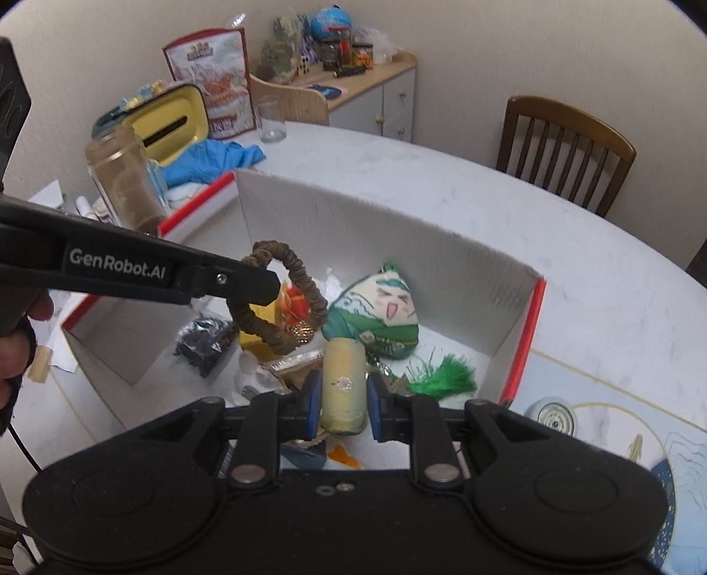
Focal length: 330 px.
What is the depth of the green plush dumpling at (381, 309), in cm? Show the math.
True size ≈ 6.2 cm
Edge pixels: (340, 296), (417, 321)
Size in the image = √((417 - 340)² + (321 - 296)²) = 81 px
Depth = focal length × true size / size in the image = 330 × 6.2 / 81 = 25.3 cm
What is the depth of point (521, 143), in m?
0.858
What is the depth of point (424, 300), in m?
0.267
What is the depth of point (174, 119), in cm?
44.4
